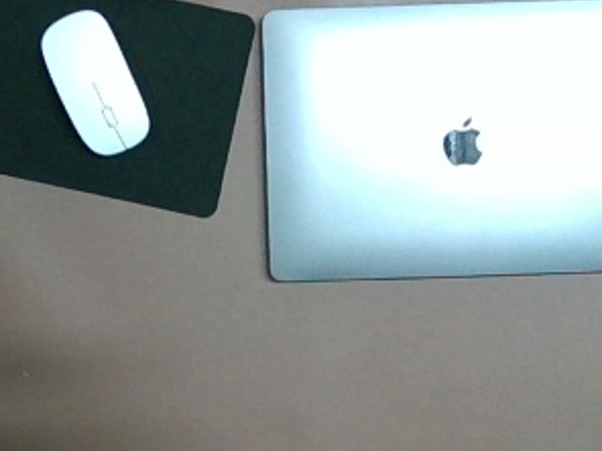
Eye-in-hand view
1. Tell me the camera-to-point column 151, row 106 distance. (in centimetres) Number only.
62.3
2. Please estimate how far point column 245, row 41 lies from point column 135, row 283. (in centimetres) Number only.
21.2
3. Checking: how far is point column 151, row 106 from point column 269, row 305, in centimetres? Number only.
18.5
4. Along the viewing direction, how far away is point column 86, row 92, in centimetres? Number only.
59.9
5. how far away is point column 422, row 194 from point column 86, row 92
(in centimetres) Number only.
27.3
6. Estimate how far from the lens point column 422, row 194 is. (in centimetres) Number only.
63.4
